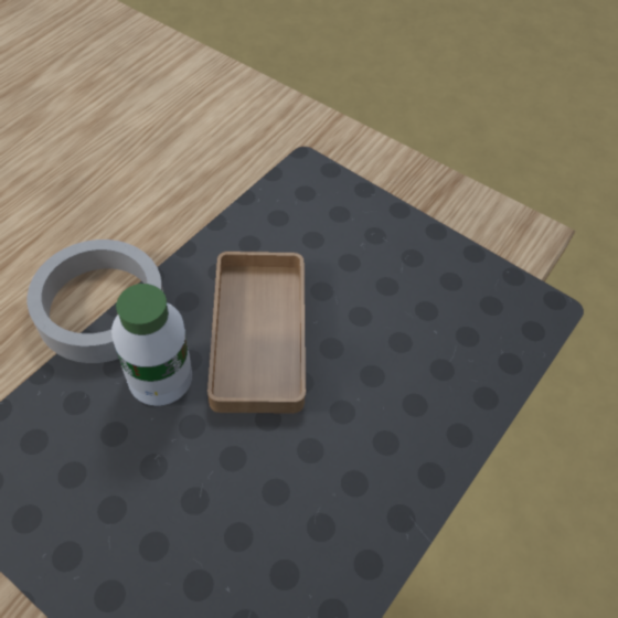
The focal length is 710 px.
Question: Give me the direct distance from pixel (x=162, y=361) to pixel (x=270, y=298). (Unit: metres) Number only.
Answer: 0.124

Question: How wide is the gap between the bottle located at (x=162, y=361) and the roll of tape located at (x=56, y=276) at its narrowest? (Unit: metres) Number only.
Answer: 0.007

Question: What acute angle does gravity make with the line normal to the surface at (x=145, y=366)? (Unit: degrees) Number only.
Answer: 90

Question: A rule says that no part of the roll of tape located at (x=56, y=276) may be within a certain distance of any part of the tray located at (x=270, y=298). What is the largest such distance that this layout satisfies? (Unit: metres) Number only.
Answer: 0.039

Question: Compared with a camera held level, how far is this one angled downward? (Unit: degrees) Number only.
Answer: 56

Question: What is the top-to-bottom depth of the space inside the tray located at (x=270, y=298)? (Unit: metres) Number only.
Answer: 0.015

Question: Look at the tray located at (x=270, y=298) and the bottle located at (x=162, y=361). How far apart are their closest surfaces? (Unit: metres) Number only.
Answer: 0.014

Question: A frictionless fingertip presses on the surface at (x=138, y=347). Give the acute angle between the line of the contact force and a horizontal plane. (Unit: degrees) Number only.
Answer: 28

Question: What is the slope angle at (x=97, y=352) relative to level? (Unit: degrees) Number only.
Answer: 90

